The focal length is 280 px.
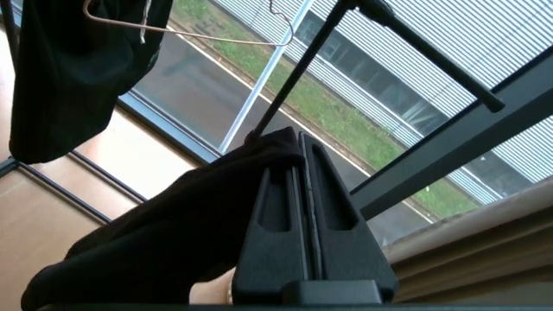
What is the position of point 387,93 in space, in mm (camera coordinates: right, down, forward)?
(389, -221, 991)

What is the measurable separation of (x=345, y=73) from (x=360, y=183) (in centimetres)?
52.5

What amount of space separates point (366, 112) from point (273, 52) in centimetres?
43.0

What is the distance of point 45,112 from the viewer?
52.4cm

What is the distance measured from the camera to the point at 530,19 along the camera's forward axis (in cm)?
69.5

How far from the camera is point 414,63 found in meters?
0.869

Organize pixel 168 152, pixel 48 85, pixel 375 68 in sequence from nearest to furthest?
pixel 48 85
pixel 375 68
pixel 168 152

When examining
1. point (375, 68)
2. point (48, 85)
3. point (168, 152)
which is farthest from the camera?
point (168, 152)

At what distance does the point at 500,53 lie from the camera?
2.485 feet

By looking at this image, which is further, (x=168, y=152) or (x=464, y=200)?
(x=168, y=152)

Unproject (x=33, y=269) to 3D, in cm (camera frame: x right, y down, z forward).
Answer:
(-85.9, 40.0, 96.6)

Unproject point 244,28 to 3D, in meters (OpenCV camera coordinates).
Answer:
(-0.124, -0.490, 1.067)

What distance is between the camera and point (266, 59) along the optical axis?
1.109 m

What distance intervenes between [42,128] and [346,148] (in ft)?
3.323

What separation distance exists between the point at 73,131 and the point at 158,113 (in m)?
1.000

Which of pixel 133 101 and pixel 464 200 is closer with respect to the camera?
pixel 464 200

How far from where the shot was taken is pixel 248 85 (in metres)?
1.224

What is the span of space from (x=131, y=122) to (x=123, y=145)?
16.9cm

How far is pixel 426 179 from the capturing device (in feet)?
3.098

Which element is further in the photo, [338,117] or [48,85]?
[338,117]

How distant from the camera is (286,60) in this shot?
3.547 ft

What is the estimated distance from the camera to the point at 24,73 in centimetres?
47.4

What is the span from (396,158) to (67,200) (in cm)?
136.5
